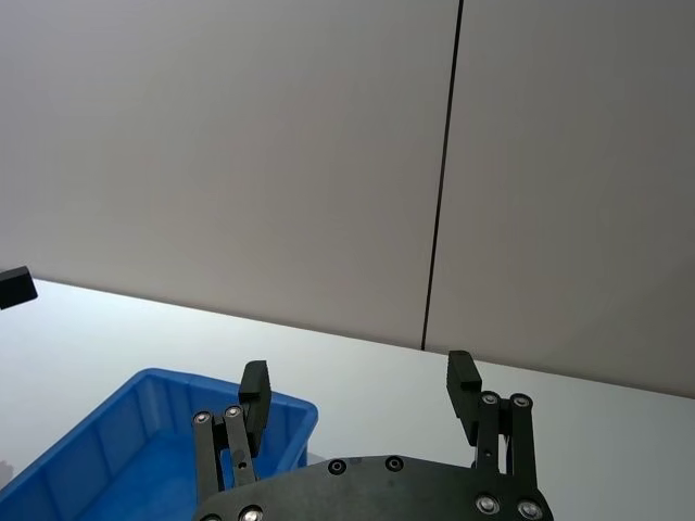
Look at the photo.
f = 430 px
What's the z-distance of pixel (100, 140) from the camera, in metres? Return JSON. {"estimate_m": 0.590}
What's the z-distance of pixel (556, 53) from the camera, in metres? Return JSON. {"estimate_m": 0.401}
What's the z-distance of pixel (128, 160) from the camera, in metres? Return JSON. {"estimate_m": 0.593}
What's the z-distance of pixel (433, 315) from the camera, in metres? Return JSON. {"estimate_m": 0.553}
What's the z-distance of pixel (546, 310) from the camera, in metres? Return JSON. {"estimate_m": 0.506}
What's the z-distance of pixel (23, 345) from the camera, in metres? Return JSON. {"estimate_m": 0.540}
